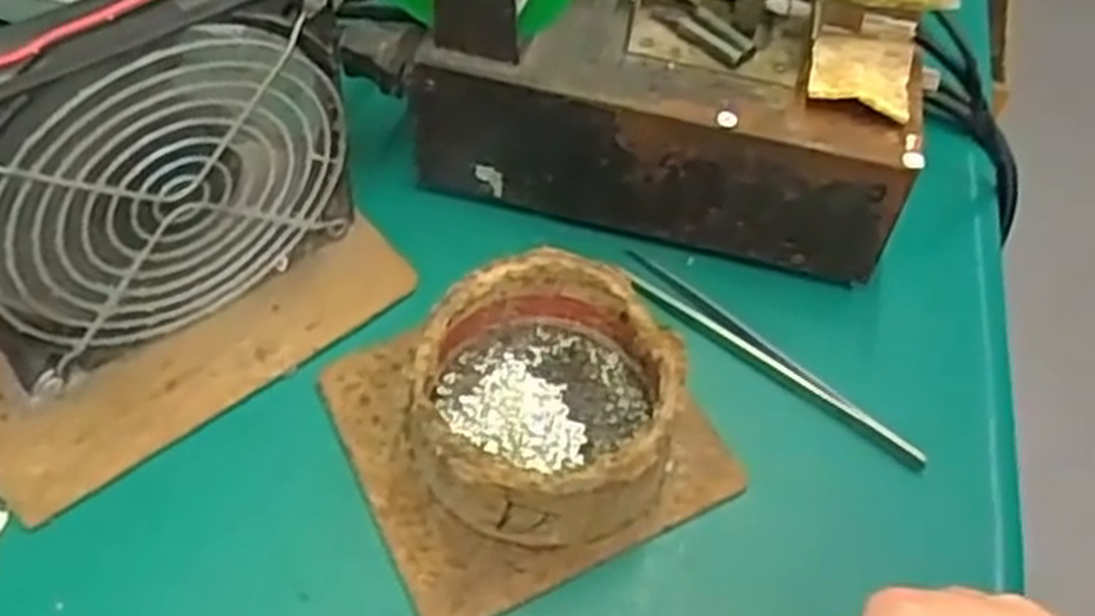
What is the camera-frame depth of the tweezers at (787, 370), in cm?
37.4
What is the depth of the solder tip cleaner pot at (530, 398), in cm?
33.3
